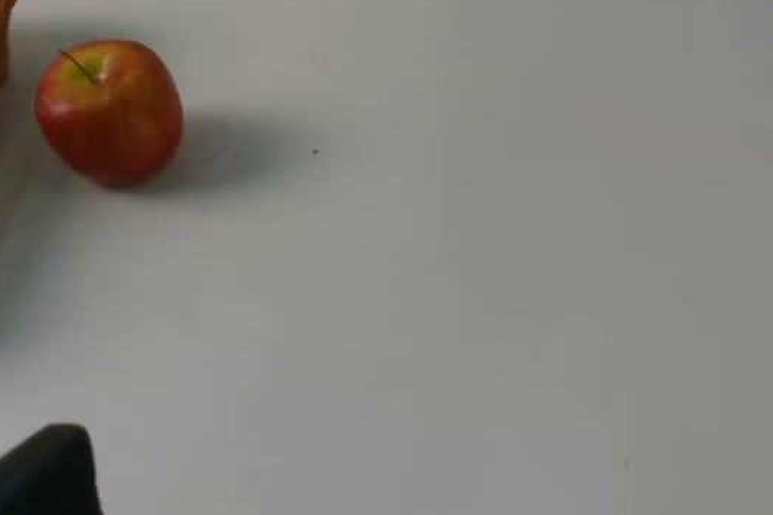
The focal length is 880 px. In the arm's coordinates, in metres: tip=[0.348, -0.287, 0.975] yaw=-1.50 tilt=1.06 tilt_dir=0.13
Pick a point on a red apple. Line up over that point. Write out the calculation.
Red apple: at (109, 113)
Going straight down, the gripper lands: below the picture
Gap right in the picture ≈ -0.192 m
Gap up in the picture ≈ 0.300 m
Picture right, in the arm's axes = (cos(yaw), sin(yaw)) = (cos(-1.50), sin(-1.50)) = (0.071, -0.997)
Picture up, in the arm's axes = (-sin(yaw), cos(yaw)) = (0.997, 0.071)
Move = gap right × picture right + gap up × picture up = -0.192 × (0.071, -0.997) + 0.300 × (0.997, 0.071) = (0.285, 0.213) m
Target = tip + move = (0.348, -0.287) + (0.285, 0.213) = (0.633, -0.074) m
Length of the move = √(0.285² + 0.213²) = 0.356 m
Lined up to begin with (within 0.02 m)? 0.356 ≥ 0.02, so no
